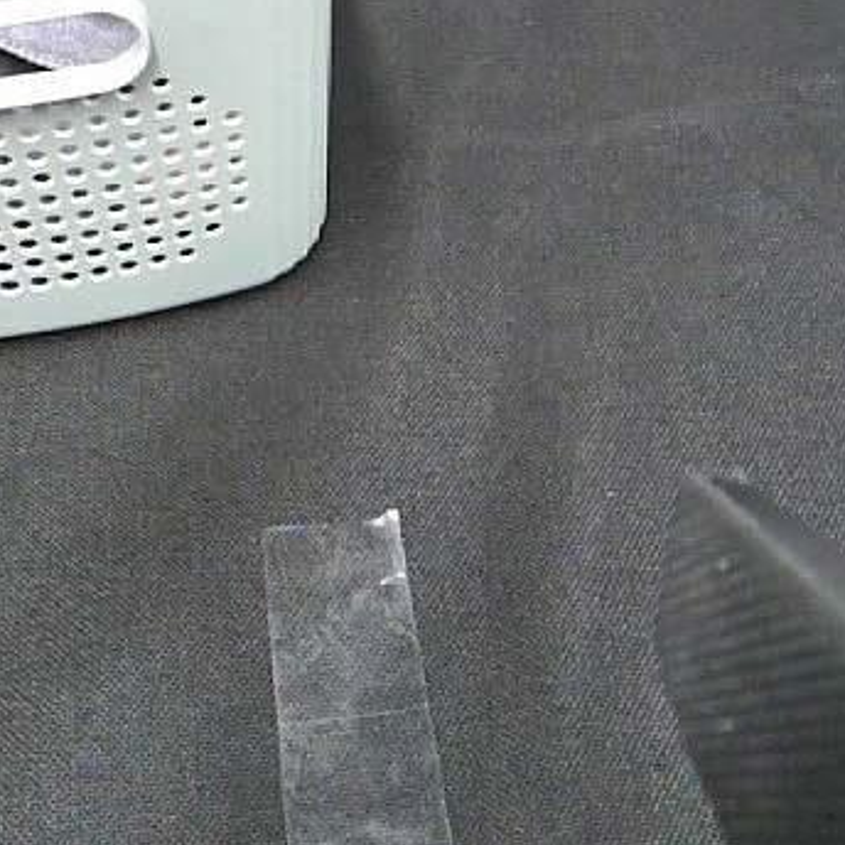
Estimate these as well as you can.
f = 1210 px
Which way the tape strip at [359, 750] moves to reach the basket at [146, 180], left or right in the image: left.
Vertical direction in the photo, the basket at [146, 180] to the tape strip: down.
